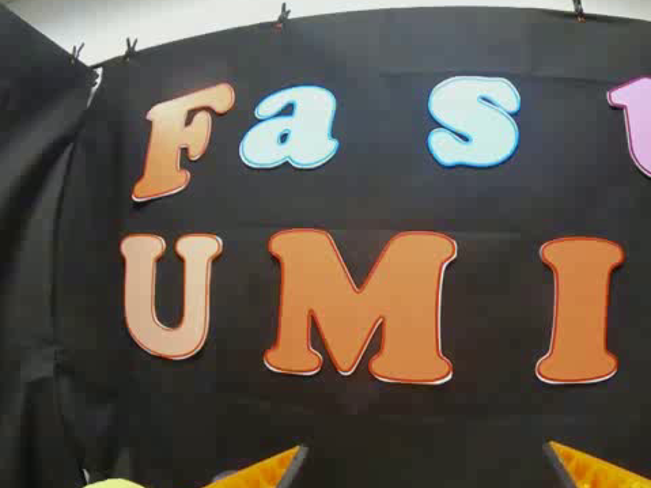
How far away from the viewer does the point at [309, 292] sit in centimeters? 85.1 cm
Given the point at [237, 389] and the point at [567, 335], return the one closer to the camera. The point at [567, 335]
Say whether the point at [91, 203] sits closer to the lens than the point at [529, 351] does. Nope
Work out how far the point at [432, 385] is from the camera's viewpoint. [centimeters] 74.1 cm
